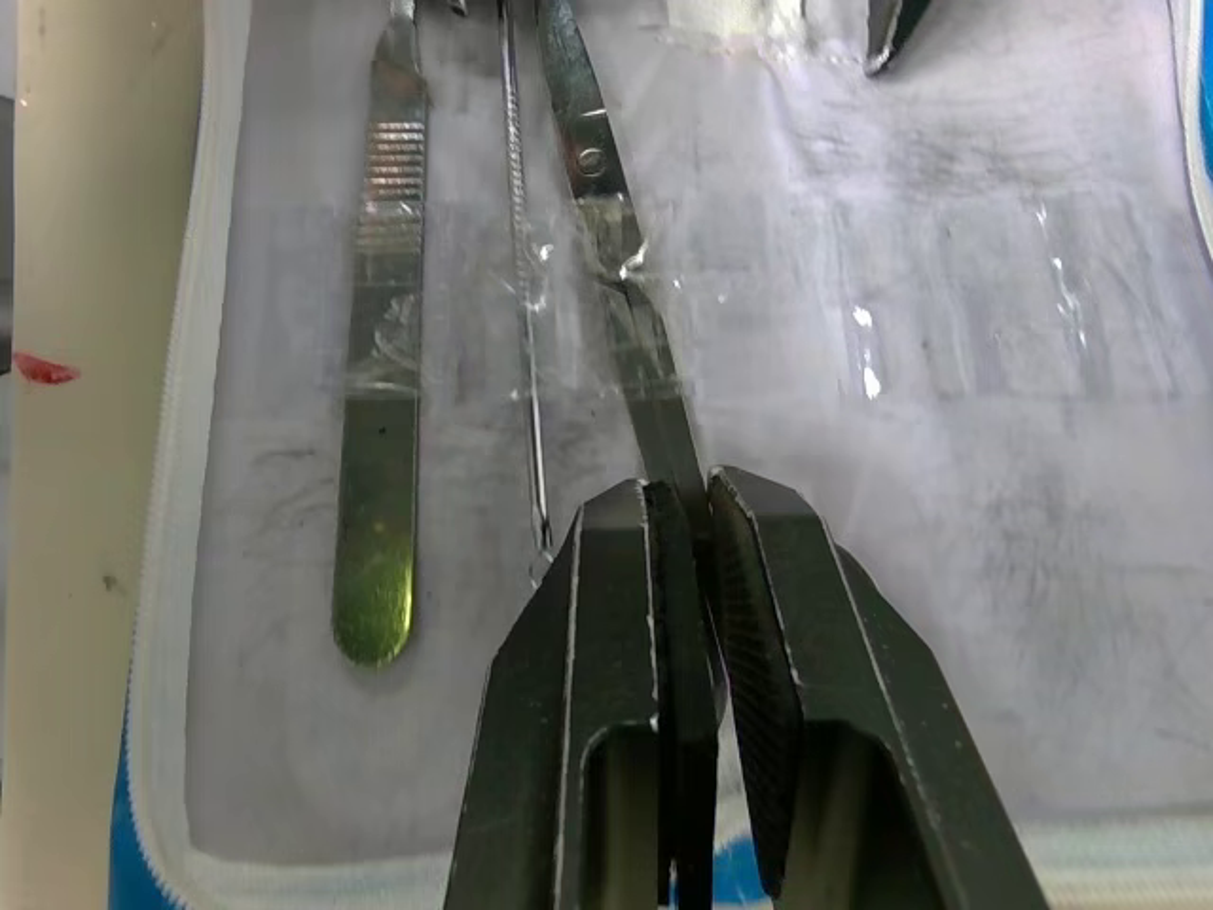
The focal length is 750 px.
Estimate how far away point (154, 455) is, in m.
0.116
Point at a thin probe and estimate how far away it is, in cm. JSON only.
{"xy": [535, 429], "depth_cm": 11.3}
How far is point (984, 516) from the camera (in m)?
0.116
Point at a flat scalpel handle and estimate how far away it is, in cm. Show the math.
Location: (376, 436)
Edge pixels: (348, 332), (418, 335)
Apparent size = sqrt((418 - 348)^2 + (335 - 332)^2) = 70 px
True size: about 1.1 cm
Distance from the camera = focal length * true size / apparent size = 750 * 1.1 / 70 = 11.8 cm
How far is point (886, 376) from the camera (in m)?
0.119
